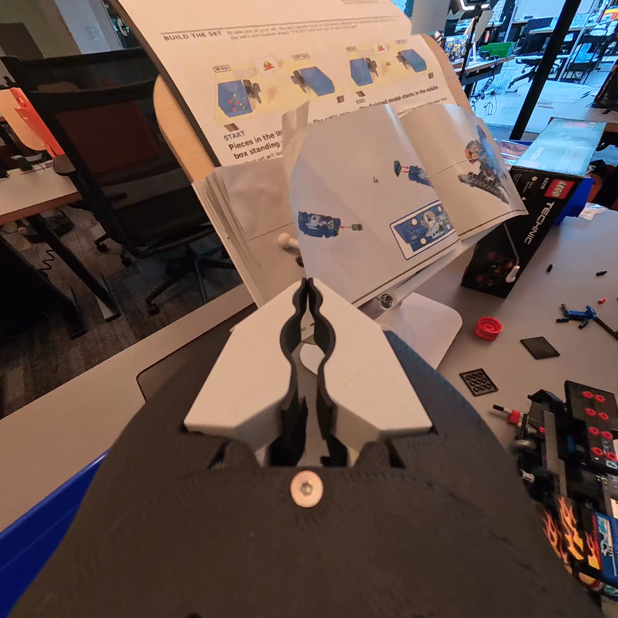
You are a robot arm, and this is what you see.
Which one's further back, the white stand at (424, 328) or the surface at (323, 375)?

white stand at (424, 328)

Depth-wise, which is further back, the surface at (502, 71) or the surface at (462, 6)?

surface at (502, 71)

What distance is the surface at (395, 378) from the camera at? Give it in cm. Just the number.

7.7

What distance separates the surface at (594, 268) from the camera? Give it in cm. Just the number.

45.6

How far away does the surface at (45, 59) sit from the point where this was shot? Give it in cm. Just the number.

67.2

